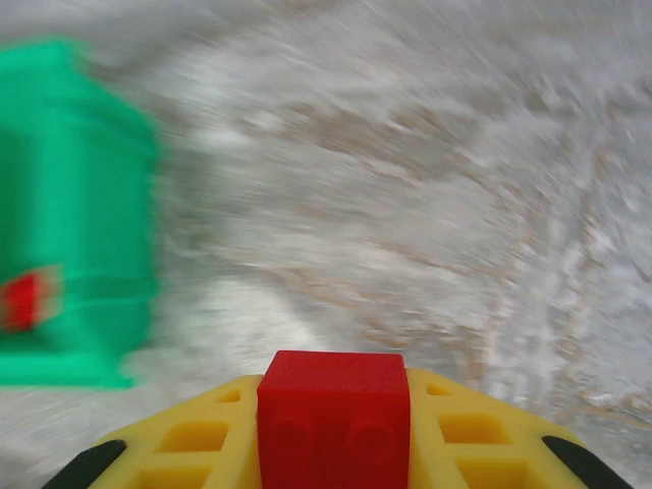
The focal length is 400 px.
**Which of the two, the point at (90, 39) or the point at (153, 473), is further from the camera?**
point at (90, 39)

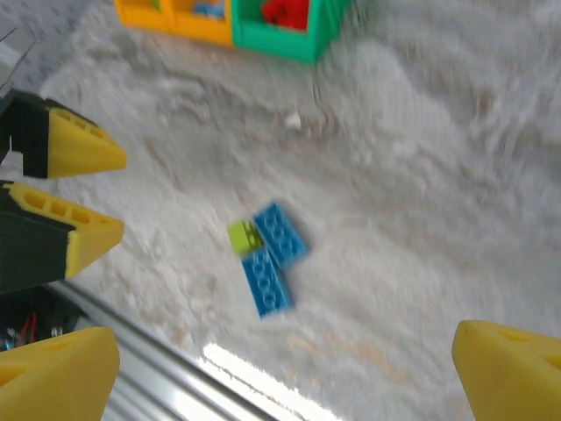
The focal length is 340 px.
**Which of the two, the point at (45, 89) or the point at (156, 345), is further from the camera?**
point at (45, 89)

